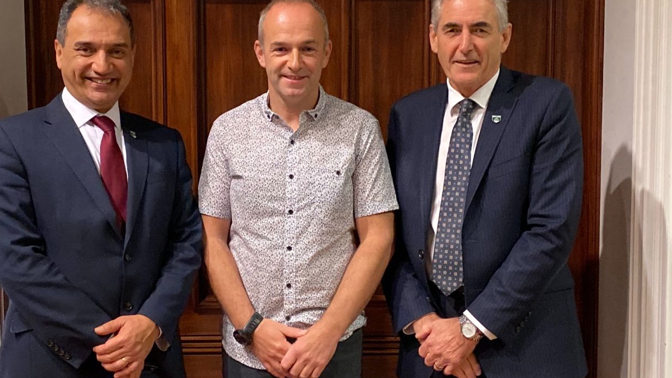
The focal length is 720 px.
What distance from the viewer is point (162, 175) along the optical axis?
1.88 meters

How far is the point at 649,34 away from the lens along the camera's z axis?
216 cm

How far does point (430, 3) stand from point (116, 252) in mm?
1353

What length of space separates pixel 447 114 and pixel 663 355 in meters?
0.97

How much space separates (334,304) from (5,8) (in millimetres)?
1401

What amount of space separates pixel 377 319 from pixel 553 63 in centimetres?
107

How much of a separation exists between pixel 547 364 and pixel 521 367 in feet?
0.23

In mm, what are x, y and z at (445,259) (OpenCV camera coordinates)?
(293, 190, 1929)

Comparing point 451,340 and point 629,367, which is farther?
point 629,367

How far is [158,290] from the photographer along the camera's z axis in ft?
6.00

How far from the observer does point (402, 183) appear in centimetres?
200

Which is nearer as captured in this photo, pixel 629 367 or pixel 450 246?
pixel 450 246

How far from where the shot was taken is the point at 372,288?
1.92 m

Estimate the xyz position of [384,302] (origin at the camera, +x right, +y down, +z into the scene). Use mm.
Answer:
(168, 395, 2504)

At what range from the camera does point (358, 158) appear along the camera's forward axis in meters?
1.95

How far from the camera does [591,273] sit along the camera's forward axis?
2.51 m

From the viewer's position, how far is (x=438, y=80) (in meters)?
2.48

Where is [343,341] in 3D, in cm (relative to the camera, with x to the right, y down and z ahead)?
(2, 41, 194)

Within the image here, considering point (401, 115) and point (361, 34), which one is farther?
point (361, 34)

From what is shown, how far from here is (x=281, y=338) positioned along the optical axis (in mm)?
1851

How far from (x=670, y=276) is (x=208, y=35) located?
5.40 ft
